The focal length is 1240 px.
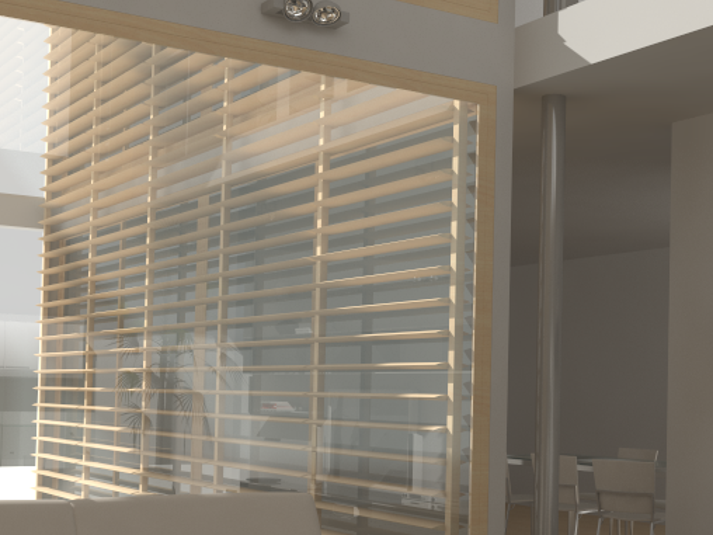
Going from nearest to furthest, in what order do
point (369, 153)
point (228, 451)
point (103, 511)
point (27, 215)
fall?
1. point (103, 511)
2. point (27, 215)
3. point (228, 451)
4. point (369, 153)

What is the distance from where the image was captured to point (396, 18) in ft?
18.9

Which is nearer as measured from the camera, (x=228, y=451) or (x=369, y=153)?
(x=228, y=451)

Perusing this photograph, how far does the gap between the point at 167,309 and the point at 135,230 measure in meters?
0.34

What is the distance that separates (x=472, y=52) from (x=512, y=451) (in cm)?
861

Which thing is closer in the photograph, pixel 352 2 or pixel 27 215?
pixel 27 215

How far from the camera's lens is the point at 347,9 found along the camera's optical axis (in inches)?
223

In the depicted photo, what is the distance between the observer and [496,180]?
5.99 meters

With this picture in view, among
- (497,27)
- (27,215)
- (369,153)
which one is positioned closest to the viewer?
(27,215)

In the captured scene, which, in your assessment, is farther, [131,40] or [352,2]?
[352,2]

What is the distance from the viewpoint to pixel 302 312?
5426mm

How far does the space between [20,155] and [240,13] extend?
1.13 metres

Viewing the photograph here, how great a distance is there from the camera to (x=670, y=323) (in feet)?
21.5

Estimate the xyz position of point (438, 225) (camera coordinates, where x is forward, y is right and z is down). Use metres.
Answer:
(5.81, 0.38, -0.19)

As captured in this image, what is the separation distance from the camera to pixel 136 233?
5092 mm

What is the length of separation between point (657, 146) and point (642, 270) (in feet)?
16.9

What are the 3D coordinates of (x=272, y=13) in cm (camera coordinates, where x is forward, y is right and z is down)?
(542, -35, -107)

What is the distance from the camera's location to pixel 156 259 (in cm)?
512

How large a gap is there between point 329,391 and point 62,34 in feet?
5.95

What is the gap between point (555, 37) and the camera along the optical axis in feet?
19.1

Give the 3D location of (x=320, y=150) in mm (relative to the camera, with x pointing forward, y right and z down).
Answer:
(5534, -152, -507)

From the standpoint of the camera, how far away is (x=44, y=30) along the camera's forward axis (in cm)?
498

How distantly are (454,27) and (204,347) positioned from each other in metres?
1.96
